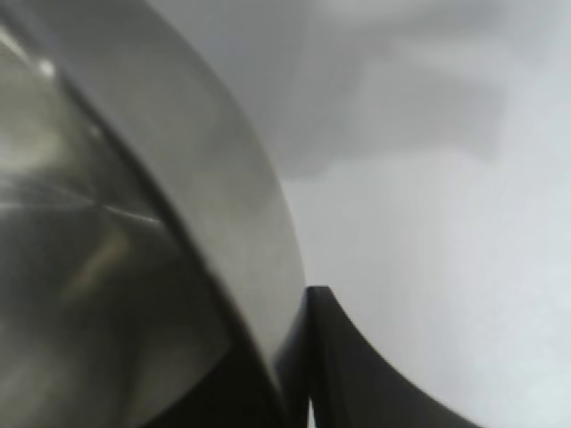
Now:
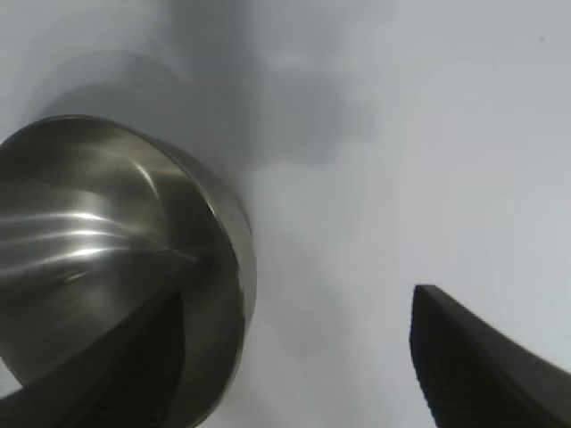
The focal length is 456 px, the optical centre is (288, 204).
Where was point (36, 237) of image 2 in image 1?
out of view
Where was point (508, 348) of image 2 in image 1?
on the gripper
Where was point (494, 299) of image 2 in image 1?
out of view
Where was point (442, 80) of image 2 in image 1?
out of view
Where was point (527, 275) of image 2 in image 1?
out of view
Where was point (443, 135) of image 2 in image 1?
out of view
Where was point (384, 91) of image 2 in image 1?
out of view
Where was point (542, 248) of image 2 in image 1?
out of view
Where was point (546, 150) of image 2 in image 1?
out of view
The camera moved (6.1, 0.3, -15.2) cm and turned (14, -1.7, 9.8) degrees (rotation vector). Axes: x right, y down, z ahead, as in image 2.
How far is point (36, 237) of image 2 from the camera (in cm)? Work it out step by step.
In image 1: out of view, so can't triangulate
Depth ≈ 30.8 cm
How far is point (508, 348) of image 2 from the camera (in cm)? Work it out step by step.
In image 1: it moves with the camera, so can't triangulate
Depth ≈ 8.7 cm
